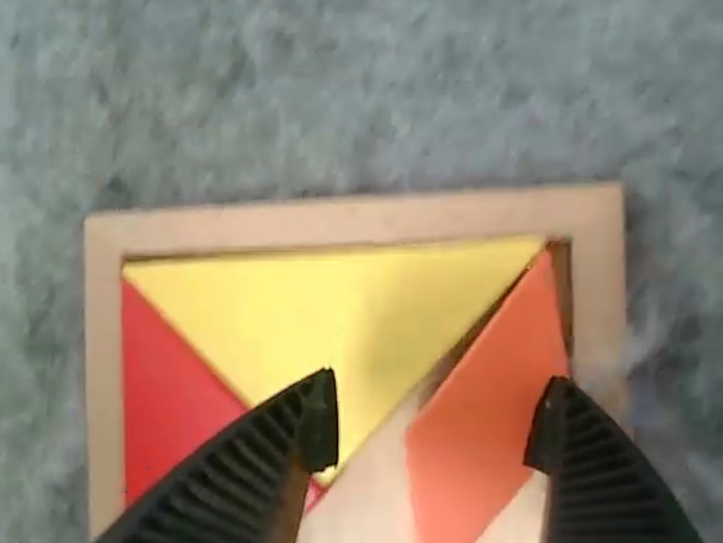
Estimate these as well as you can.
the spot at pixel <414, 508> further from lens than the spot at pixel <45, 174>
no
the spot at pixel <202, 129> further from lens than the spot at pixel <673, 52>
yes
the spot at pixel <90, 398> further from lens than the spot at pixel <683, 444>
yes
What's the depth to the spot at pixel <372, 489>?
That's 14.4 centimetres.
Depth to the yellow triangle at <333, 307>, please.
It's roughly 14.0 centimetres from the lens.
